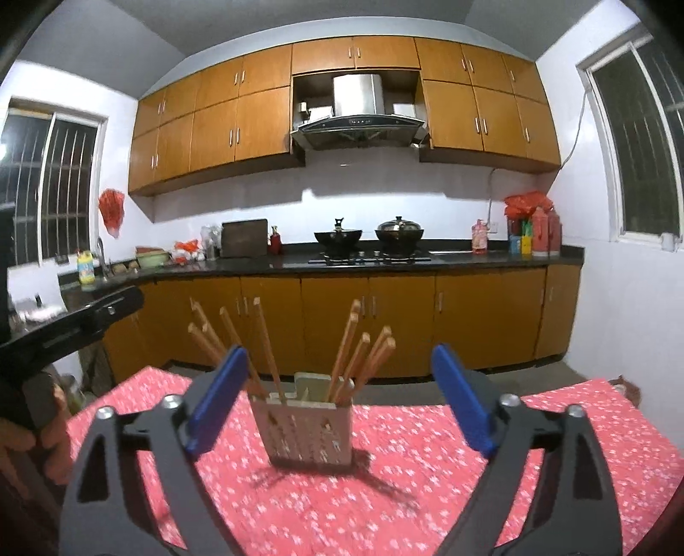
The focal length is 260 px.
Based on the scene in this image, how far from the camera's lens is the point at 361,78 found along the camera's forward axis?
144.4cm

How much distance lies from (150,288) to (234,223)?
86.1 centimetres

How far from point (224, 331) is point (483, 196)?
216.1 cm

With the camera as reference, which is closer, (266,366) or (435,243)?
(266,366)

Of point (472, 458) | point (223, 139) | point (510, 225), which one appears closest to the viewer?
point (472, 458)

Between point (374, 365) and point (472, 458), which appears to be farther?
point (472, 458)

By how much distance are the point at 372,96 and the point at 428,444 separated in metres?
1.89

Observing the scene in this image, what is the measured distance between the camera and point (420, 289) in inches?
55.82

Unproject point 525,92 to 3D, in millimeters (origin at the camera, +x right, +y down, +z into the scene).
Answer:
(1428, -1448, 1257)

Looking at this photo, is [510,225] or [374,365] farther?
[510,225]

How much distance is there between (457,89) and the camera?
1341mm

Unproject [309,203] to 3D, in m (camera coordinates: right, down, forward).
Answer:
(-0.245, -0.580, 1.955)

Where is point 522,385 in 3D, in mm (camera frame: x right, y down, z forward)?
(1157, 683, 1278)

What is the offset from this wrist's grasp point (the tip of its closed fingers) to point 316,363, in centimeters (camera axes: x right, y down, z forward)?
(-15.3, 48.8, 143.2)

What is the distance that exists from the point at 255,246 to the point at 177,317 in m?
0.83

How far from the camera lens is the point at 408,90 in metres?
1.66

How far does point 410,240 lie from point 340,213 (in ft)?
2.01

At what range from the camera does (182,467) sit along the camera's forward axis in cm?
4.9

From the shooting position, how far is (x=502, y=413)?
0.244ft

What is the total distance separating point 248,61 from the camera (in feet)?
4.62

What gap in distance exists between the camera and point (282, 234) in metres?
2.01

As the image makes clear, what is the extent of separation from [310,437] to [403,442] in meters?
0.17

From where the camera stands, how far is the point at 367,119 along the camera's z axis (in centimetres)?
138.7

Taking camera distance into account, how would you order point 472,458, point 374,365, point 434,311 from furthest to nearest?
point 434,311
point 472,458
point 374,365

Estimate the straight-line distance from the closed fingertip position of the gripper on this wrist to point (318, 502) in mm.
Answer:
291

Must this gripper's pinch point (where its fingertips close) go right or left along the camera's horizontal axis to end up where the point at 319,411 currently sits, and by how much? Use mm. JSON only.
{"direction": "left", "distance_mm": 27}

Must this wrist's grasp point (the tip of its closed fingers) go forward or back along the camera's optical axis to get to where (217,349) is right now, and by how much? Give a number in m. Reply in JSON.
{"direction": "forward", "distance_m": 0.117}
